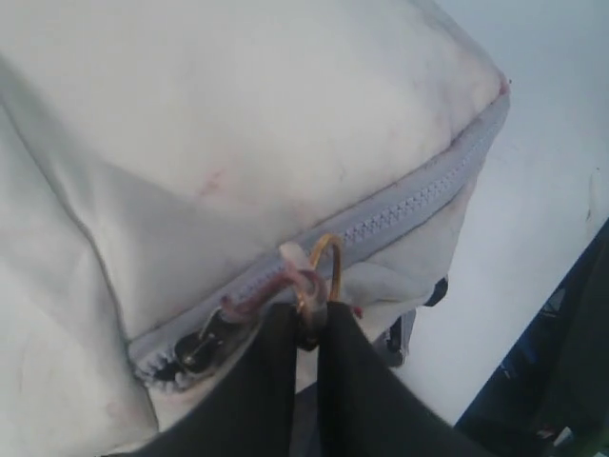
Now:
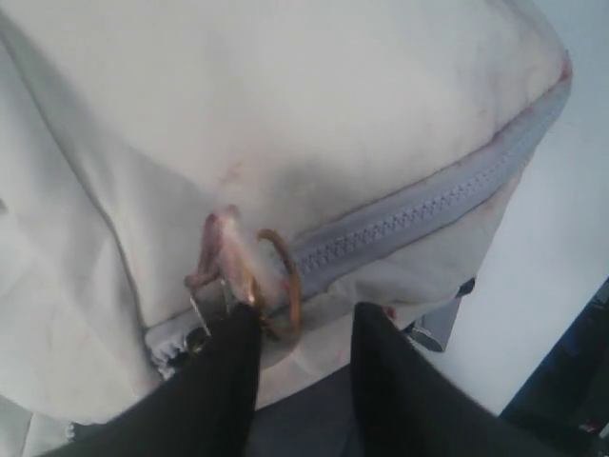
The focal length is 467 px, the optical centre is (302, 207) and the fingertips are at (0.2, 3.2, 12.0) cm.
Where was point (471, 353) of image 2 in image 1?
[429, 363]
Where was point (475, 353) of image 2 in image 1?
[432, 363]
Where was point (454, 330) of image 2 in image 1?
[412, 342]
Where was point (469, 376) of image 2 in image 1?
[427, 384]
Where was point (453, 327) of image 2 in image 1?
[409, 342]
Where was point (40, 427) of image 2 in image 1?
out of view
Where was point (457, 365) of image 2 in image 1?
[415, 374]
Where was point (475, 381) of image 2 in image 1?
[433, 389]
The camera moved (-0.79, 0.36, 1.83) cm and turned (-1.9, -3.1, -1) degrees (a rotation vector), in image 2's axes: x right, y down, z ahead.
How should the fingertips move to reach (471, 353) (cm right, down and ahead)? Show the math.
Match in image 1: (429, 363)
Lens distortion: small
Corrected for the turn = (429, 363) rotated by (1.9, 3.1, 1) degrees = (452, 351)
Shift in x = 452 - 471 = -19 px
Pixels from centre = 452 - 302 = 150 px
Depth = (focal length * move right - pixels from centre * move ahead) / shift = (467 * (-0.79) - 150 * 1.83) / (-19) = (-368.93 - 274.5) / (-19) = -643.43 / (-19) = 33.9 cm
Right of the camera = (x - centre x) * depth / focal length = (471 - 302) * 33.9 / 467 = 12.3 cm
Down from the camera = (y - centre y) * depth / focal length = (353 - 207) * 33.9 / 467 = 10.6 cm
Offset = (right, down, depth) - fingertips = (12.3, 10.6, 33.9) - (0.2, 3.2, 12.0) = (12.1, 7.4, 21.9) cm
Would the fingertips close on that exact spot? no
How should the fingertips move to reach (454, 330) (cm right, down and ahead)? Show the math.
Match in image 1: (412, 342)
Lens distortion: small
Corrected for the turn = (412, 342) rotated by (1.9, 3.1, 1) degrees = (436, 329)
Shift in x = 436 - 454 = -18 px
Pixels from centre = 436 - 302 = 134 px
Depth = (focal length * move right - pixels from centre * move ahead) / shift = (467 * (-0.79) - 134 * 1.83) / (-18) = (-368.93 - 245.22) / (-18) = -614.15 / (-18) = 34.1 cm
Right of the camera = (x - centre x) * depth / focal length = (454 - 302) * 34.1 / 467 = 11.1 cm
Down from the camera = (y - centre y) * depth / focal length = (330 - 207) * 34.1 / 467 = 9.0 cm
Offset = (right, down, depth) - fingertips = (11.1, 9.0, 34.1) - (0.2, 3.2, 12.0) = (10.9, 5.8, 22.1) cm
Would the fingertips close on that exact spot? no
